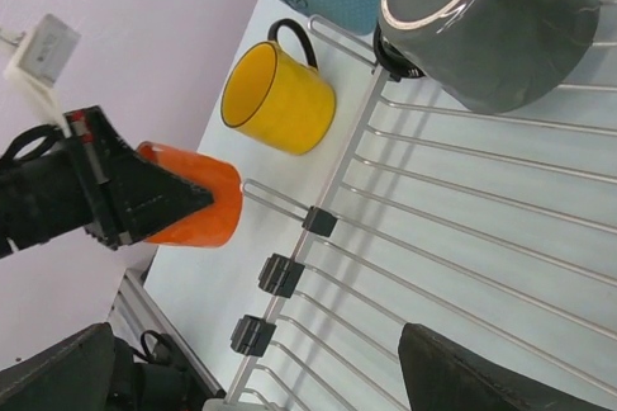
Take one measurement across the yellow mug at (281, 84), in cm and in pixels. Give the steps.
Actual size ≈ 11.1 cm
Edge pixels: (238, 62), (333, 110)
Apparent size = √((333 − 238)² + (110 − 62)²) = 106 px
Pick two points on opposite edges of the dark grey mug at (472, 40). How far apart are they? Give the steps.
Actual size ≈ 11.2 cm
Edge pixels: (387, 40), (592, 40)
Apparent size = 592 − 387 = 205 px
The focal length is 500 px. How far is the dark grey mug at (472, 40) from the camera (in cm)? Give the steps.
Depth = focal length × actual size / apparent size = 500 × 11.2 / 205 = 27.3 cm
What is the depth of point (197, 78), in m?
0.768
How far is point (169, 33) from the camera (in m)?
0.723
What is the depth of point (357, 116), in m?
0.373
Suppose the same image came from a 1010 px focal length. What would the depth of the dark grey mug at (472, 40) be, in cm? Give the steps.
Depth = focal length × actual size / apparent size = 1010 × 11.2 / 205 = 55.2 cm
